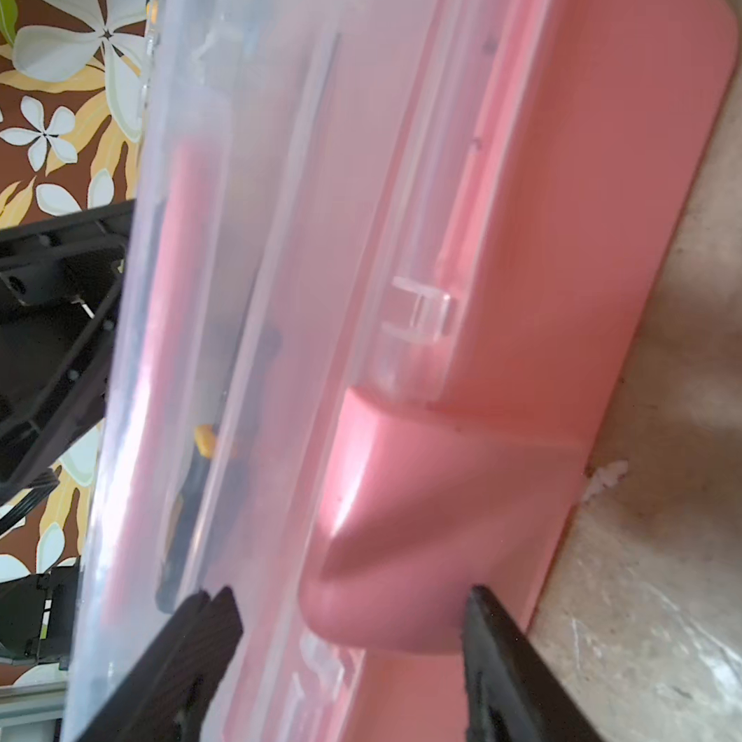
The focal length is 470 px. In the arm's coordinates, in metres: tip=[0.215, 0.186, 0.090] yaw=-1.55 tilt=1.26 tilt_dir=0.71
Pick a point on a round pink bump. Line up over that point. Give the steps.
Round pink bump: pixel (402, 514)
Where the gripper would land: (365, 617)
Offset right in the picture ≈ 0.012 m
Offset up in the picture ≈ 0.019 m
Picture right, in the arm's axes = (cos(yaw), sin(yaw)) = (cos(-1.55), sin(-1.55)) = (0.021, -1.000)
Picture up, in the arm's axes = (-sin(yaw), cos(yaw)) = (1.000, 0.021)
Move = offset right * picture right + offset up * picture up = 0.012 * (0.021, -1.000) + 0.019 * (1.000, 0.021) = (0.019, -0.012) m
Target = tip + move = (0.215, 0.186) + (0.019, -0.012) = (0.234, 0.174) m
Distance to move = sqrt(0.019^2 + (-0.012)^2) = 0.022 m
Lined up before moving (within 0.02 m)? 0.022 >= 0.02, so no
